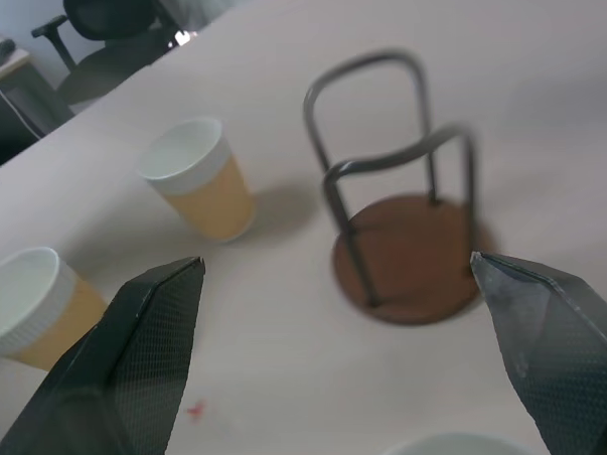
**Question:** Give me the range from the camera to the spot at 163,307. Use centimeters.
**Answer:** 7.4 centimeters

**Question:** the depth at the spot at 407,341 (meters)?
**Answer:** 0.230 meters

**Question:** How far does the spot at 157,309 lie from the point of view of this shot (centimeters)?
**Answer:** 7.2 centimeters

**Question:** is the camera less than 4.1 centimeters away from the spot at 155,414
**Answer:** no

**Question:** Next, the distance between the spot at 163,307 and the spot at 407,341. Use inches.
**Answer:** 7.3 inches

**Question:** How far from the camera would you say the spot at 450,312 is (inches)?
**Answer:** 9.2 inches

